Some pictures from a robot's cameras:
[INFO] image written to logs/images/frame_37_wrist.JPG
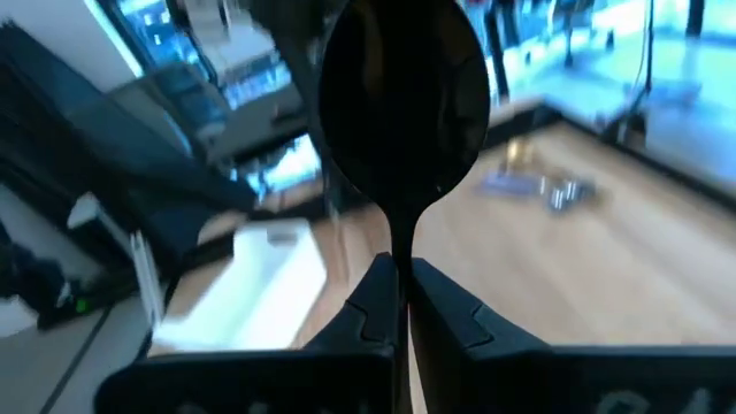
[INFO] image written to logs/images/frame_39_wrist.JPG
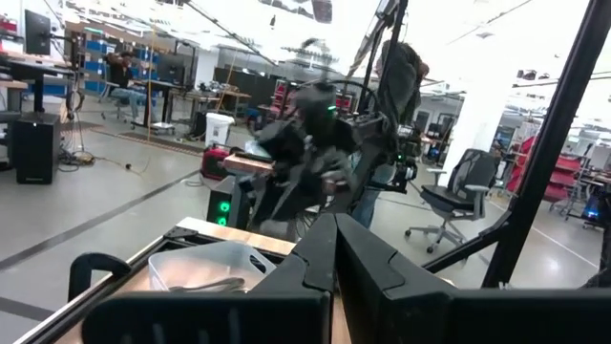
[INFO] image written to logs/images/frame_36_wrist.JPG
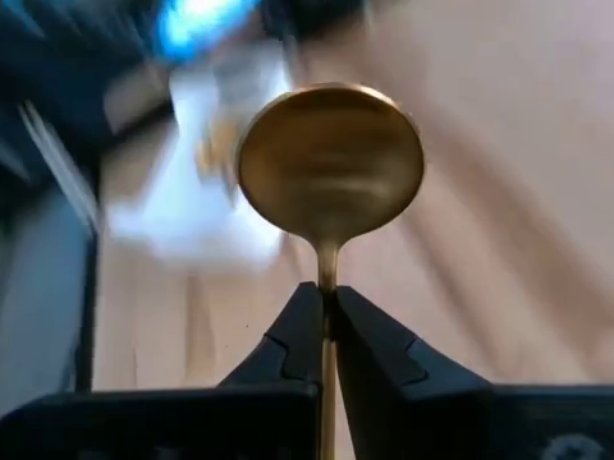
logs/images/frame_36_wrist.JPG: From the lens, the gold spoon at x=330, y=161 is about 0.10 metres away.
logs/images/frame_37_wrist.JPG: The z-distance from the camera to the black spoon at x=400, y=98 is 0.09 metres.
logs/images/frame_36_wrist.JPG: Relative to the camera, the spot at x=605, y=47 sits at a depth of 0.34 metres.
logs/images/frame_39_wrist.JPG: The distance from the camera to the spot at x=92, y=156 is 3.72 metres.
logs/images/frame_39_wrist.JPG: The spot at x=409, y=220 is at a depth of 3.82 metres.
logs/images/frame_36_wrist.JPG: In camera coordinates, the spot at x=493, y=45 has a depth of 0.39 metres.
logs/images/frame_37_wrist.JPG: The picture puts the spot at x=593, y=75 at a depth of 2.69 metres.
